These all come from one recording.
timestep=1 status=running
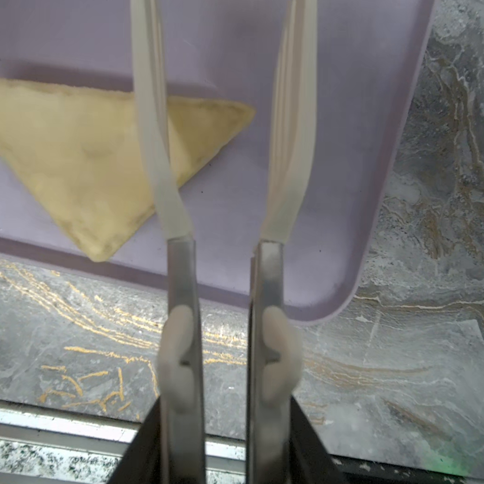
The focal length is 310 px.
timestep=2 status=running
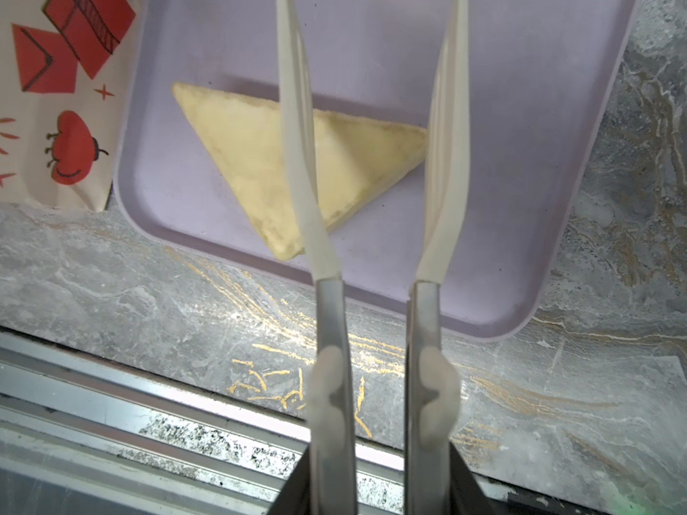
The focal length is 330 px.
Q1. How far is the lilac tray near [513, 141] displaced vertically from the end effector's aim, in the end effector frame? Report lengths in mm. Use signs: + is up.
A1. 66

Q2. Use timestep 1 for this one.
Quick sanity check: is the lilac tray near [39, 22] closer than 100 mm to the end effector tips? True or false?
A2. False.

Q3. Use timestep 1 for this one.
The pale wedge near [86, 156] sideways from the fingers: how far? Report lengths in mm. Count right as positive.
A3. -67

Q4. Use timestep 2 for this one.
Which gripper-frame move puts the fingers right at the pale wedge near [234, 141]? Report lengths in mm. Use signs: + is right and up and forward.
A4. (-78, 71, 105)

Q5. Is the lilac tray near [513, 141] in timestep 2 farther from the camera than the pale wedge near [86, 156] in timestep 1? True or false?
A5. True.

